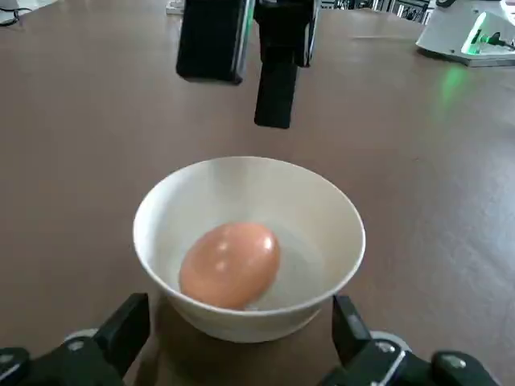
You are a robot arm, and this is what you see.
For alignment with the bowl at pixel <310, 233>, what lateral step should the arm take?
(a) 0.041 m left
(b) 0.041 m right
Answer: (b) 0.041 m right
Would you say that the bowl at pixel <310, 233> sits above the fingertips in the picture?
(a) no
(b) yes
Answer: (b) yes
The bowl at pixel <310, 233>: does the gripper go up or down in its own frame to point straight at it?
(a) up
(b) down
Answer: (a) up
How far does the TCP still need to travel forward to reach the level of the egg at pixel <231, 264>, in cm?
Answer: 0.8 cm.
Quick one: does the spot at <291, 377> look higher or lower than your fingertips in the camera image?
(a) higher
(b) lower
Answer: (b) lower
